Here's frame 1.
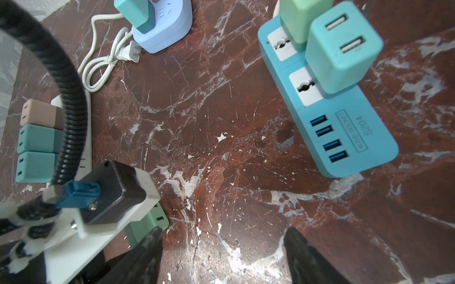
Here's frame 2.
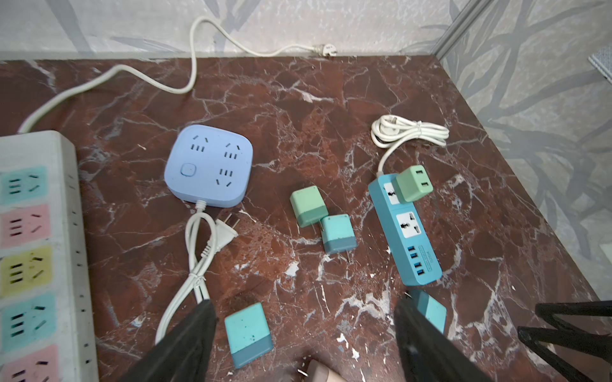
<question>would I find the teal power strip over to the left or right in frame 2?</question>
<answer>right</answer>
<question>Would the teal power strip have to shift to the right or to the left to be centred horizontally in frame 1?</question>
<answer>left</answer>
